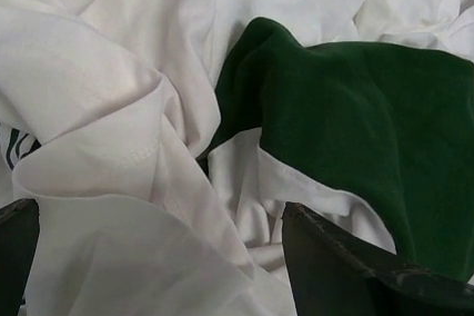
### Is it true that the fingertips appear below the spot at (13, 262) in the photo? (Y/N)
N.

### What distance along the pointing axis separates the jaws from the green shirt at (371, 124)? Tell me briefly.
0.075 m ahead.

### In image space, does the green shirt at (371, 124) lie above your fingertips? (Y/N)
Y.

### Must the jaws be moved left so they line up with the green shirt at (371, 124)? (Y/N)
N

